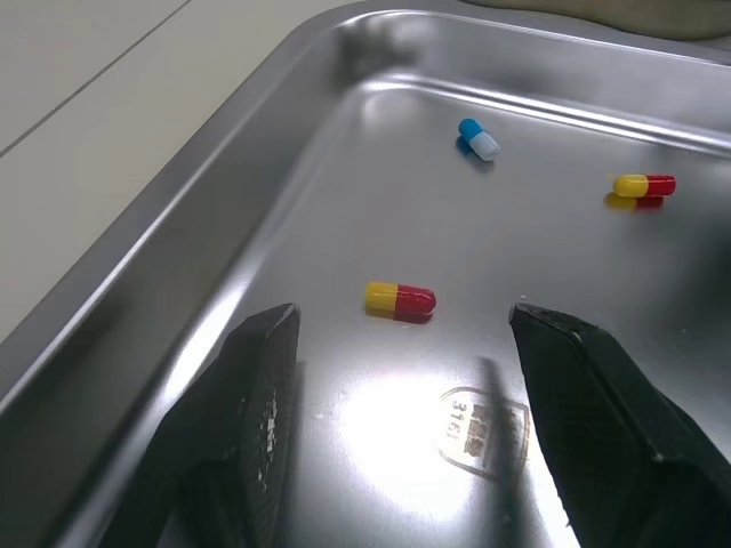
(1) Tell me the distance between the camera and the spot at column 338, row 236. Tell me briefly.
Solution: That's 139 millimeters.
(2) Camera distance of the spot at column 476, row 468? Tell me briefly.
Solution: Maybe 99 millimeters.
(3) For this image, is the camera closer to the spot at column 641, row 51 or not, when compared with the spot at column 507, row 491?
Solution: Nope
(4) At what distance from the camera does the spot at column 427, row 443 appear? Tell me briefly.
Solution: Maybe 103 millimeters.
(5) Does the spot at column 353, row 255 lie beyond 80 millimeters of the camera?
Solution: Yep
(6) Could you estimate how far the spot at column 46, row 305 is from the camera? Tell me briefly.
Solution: Close to 96 millimeters.
